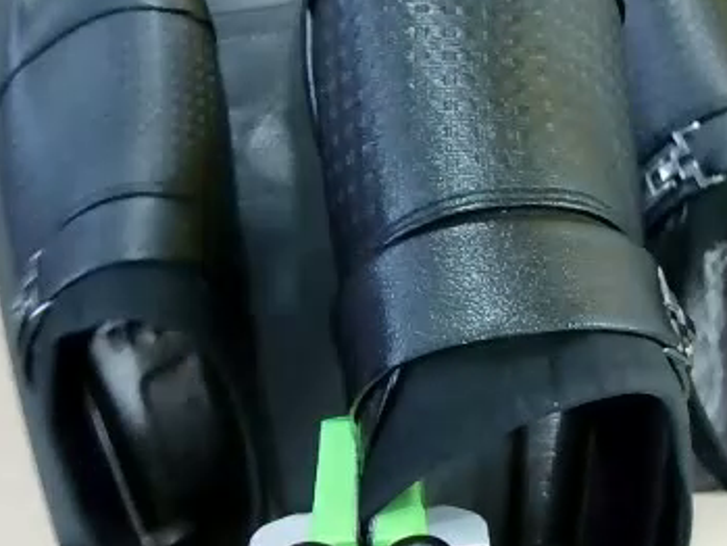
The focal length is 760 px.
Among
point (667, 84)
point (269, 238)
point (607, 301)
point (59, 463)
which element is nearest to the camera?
point (607, 301)

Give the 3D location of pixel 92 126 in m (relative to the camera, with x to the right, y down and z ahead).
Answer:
(-0.086, -0.047, 0.229)

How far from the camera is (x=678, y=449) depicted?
0.415ft

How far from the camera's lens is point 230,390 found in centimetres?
22.0

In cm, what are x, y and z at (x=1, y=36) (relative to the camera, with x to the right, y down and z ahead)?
(-14.4, -9.3, 26.8)

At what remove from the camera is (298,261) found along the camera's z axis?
0.927ft

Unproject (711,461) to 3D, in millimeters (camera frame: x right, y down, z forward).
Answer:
(119, 65, 237)

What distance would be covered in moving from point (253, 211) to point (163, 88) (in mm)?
67

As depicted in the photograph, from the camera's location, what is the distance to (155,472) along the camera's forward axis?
9.63 inches

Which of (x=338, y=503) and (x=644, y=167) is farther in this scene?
(x=644, y=167)

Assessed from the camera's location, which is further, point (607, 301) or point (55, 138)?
point (55, 138)

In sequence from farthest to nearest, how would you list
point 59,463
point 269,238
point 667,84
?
point 269,238
point 667,84
point 59,463

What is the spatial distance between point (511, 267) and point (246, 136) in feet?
0.61

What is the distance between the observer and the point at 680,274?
9.28 inches

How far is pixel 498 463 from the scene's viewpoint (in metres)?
0.15

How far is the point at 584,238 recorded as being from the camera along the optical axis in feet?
0.41

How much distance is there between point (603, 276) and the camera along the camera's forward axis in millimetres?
123

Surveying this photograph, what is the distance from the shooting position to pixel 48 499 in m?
0.31

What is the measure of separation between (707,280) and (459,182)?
0.16 metres

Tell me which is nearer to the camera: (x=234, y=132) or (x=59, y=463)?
(x=59, y=463)

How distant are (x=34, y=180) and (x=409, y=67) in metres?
0.15

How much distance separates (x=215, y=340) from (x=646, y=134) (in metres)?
0.16

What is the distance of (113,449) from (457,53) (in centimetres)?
17.6
